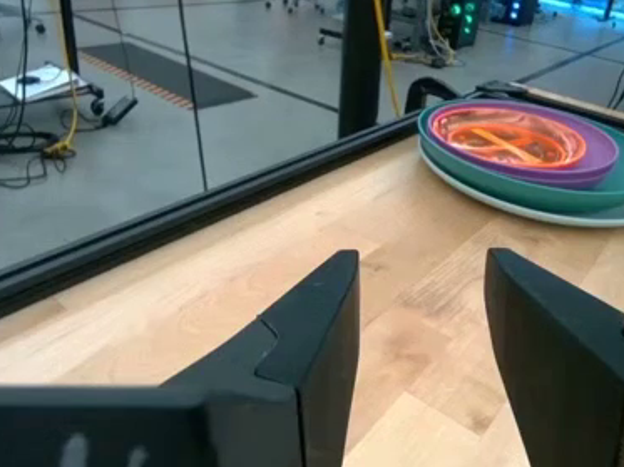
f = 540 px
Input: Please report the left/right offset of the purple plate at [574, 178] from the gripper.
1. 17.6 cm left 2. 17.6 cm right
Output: 2.
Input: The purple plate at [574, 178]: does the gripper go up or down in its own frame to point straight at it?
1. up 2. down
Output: 2.
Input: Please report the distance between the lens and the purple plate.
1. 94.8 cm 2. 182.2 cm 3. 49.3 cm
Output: 3.
